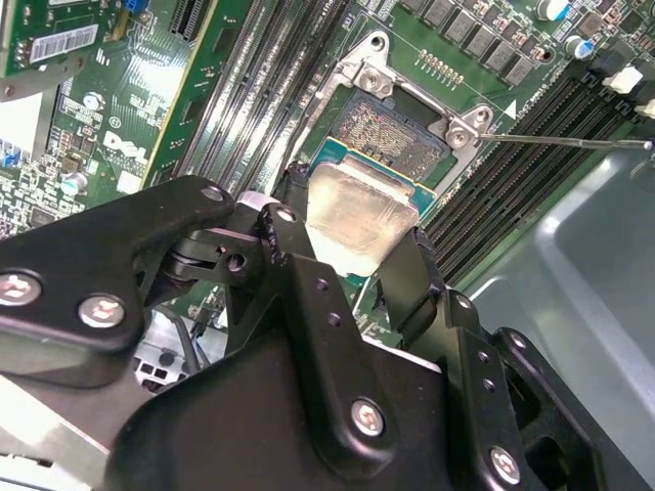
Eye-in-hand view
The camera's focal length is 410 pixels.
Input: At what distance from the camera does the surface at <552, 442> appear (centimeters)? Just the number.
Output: 9.0
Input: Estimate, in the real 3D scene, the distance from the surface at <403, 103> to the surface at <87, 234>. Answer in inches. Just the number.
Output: 5.5
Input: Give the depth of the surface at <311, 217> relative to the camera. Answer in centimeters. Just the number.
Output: 14.8
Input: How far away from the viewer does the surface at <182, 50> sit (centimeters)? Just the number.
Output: 16.4
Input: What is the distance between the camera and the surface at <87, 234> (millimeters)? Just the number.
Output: 72
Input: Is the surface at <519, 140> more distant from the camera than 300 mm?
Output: nope
